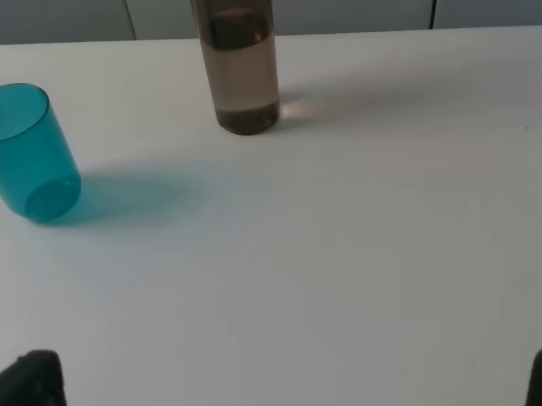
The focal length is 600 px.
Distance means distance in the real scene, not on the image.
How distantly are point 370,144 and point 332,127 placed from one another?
0.136 ft

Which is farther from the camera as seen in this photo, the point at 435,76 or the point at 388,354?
the point at 435,76

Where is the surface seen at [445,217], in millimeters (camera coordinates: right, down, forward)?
(141, 12, 484)

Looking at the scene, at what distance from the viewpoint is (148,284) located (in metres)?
0.46

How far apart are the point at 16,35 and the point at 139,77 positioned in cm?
34.0

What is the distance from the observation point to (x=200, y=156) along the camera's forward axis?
1.794 ft

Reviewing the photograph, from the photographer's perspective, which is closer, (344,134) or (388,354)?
(388,354)

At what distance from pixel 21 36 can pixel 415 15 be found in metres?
0.55

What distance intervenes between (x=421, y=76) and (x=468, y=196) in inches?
6.52

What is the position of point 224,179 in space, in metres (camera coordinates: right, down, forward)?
(-0.041, -0.020, 0.526)

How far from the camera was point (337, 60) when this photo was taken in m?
0.63

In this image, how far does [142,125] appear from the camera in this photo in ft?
1.90

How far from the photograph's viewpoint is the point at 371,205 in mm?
497

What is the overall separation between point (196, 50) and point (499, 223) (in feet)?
1.19

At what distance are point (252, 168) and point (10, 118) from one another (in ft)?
0.66

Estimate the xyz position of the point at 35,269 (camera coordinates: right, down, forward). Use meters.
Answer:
(-0.184, 0.052, 0.471)

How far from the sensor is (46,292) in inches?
17.95

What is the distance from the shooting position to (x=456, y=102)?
1.895ft

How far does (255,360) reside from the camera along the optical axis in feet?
1.33

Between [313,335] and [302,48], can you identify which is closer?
[313,335]

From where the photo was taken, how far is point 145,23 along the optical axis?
828 millimetres
